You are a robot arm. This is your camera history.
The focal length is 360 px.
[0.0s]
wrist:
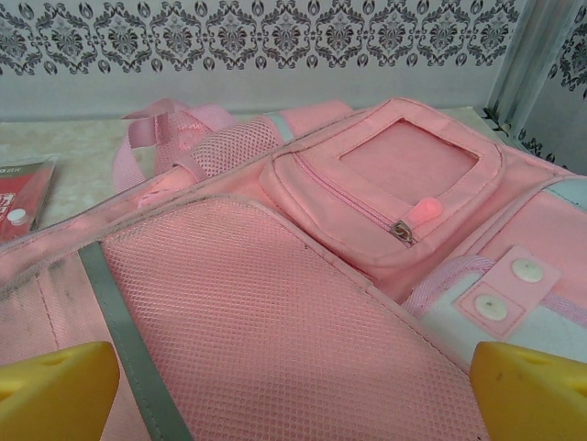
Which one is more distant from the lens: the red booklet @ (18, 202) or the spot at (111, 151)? The spot at (111, 151).
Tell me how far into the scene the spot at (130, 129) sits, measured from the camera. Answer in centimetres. About 27.2 cm.
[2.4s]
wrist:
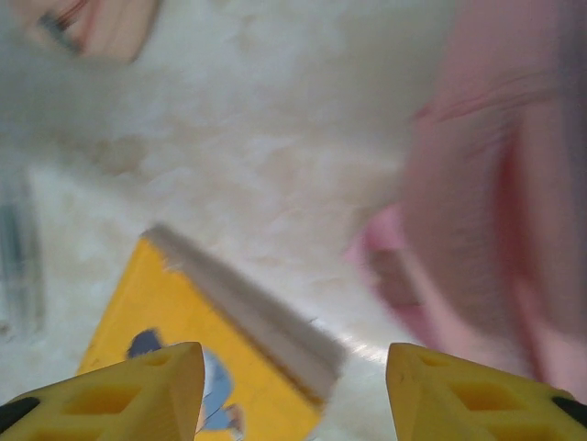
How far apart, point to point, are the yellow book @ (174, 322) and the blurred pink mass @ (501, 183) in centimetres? About 18.2 cm.
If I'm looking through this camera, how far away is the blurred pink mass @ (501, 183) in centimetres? About 10.6 cm.
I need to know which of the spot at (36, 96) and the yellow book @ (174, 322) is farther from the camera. The spot at (36, 96).
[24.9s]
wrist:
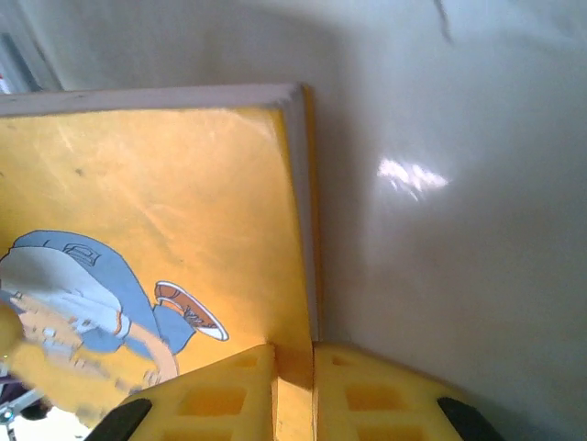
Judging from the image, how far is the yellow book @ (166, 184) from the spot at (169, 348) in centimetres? About 5.7 cm.
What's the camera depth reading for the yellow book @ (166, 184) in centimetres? About 6.8 cm.
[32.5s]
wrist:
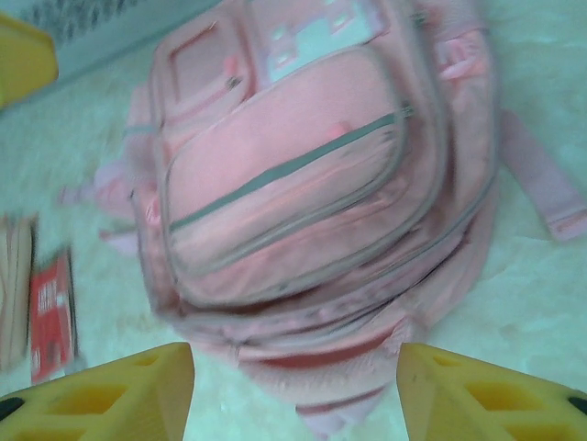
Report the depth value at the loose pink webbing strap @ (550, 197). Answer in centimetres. About 26.0 cm.
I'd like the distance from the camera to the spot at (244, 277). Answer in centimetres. About 27.4 cm.
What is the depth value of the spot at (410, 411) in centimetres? About 8.5 cm.
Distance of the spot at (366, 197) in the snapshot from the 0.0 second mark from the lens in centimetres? About 22.8 cm.
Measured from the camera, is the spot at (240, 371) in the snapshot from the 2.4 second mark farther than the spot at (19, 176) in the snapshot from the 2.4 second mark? Nope.
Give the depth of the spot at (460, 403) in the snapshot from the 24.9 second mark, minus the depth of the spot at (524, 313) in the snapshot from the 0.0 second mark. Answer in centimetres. -10.3 cm.
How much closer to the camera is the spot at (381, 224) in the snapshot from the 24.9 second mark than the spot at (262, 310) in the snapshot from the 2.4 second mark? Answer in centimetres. 14.4 cm.
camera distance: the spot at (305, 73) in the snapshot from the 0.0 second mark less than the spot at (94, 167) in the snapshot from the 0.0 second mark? Nope.
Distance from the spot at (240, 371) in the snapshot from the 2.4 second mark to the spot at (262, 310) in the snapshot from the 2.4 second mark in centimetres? About 3.5 cm.
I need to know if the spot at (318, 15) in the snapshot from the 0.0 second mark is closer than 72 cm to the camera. Yep.
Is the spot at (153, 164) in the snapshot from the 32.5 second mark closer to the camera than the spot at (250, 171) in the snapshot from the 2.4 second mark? Nope.
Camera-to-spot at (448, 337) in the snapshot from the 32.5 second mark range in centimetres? About 26.2 cm.
